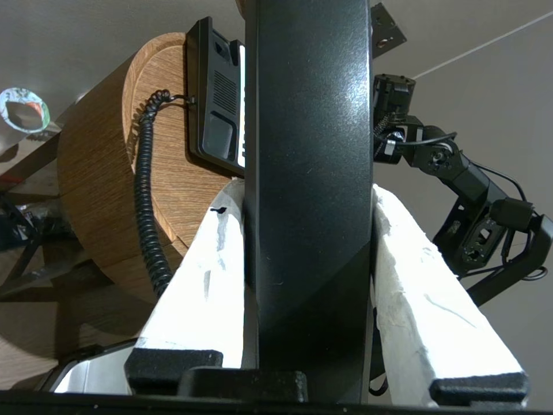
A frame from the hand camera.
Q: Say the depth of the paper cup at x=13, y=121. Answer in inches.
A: That's 29.2 in.
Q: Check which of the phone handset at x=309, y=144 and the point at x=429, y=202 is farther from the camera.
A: The point at x=429, y=202 sits farther back.
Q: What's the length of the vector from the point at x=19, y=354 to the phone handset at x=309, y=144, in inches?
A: They're about 36.4 in apart.
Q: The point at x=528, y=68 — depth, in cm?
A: About 90.2 cm.
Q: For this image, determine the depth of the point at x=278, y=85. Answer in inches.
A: Around 3.7 in.
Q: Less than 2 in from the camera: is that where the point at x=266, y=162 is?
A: No.
